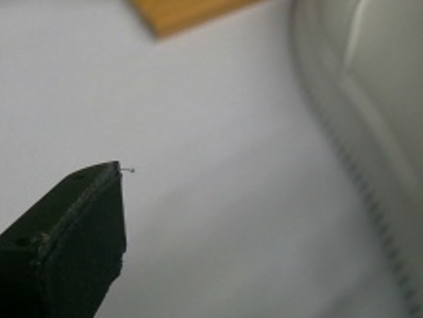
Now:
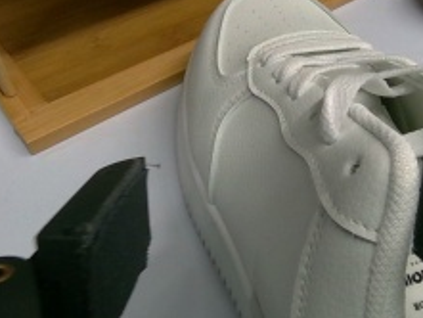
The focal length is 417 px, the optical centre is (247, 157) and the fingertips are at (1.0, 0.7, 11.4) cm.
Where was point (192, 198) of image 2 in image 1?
[316, 80]
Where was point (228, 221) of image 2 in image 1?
[369, 84]
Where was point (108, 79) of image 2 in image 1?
out of view
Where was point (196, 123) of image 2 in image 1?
[325, 8]
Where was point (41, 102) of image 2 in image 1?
out of view
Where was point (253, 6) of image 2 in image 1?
out of view
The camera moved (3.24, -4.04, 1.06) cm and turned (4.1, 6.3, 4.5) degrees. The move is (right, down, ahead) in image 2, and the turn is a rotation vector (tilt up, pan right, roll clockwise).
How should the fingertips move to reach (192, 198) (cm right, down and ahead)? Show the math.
In image 1: (316, 80)
Lens distortion: small
Without the rotation = (316, 80) rotated by (-4.1, -6.3, -4.5) degrees = (264, 108)
Disparity in y = 108 - 198 = -90 px
Pixels from centre = 108 - 157 = -49 px
Depth = (focal length * move down - pixels from centre * move ahead) / disparity = (417 * (-4.04) - (-49) * 1.06) / (-90) = (-1684.68 - (-51.94)) / (-90) = -1632.74 / (-90) = 18.1 cm
Right of the camera = (x - centre x) * depth / focal length = (192 - 247) * 18.1 / 417 = -2.4 cm
Down from the camera = (y - centre y) * depth / focal length = (198 - 157) * 18.1 / 417 = 1.8 cm
Offset = (right, down, depth) - fingertips = (-2.4, 1.8, 18.1) - (1.0, 0.7, 11.4) = (-3.4, 1.1, 6.7) cm
Between the fingers? no
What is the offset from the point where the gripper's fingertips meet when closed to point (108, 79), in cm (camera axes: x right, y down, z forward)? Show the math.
In image 1: out of view, so can't triangulate
Estimated depth ≈ 23.8 cm
Right of the camera = (x - centre x) * depth / focal length = (108 - 247) * 23.8 / 417 = -7.9 cm
Down from the camera = (y - centre y) * depth / focal length = (79 - 157) * 23.8 / 417 = -4.5 cm
Offset = (right, down, depth) - fingertips = (-7.9, -4.5, 23.8) - (1.0, 0.7, 11.4) = (-8.9, -5.2, 12.4) cm
Between the fingers? no
